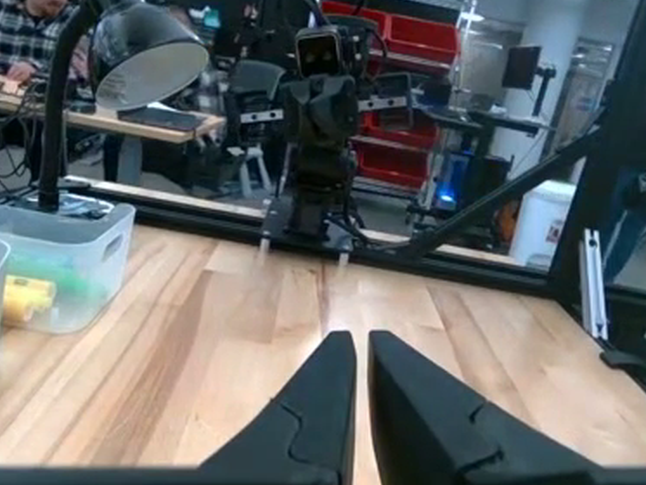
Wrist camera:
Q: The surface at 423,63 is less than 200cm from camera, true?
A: No
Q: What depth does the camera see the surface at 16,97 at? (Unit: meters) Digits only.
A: 1.954
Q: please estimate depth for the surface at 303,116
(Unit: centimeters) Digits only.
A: 56.4
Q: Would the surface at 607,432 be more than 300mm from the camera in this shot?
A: Yes
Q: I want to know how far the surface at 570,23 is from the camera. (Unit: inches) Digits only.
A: 171.3
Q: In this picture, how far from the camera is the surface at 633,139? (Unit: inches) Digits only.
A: 28.2
